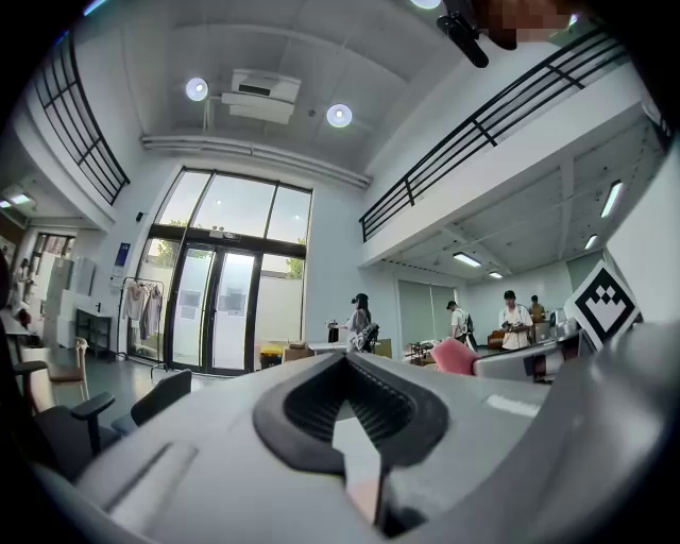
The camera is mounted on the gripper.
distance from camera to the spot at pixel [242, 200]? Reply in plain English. The spot at pixel [242, 200] sits about 2.97m away.
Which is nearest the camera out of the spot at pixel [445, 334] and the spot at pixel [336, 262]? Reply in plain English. The spot at pixel [336, 262] is closest.
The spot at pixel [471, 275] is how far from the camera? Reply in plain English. It's about 4.66m away.
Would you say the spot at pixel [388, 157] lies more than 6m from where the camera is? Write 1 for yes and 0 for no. 0
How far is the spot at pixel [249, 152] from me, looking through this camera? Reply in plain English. 2.69m, roughly.
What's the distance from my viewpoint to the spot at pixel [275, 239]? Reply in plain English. Approximately 3.06m.
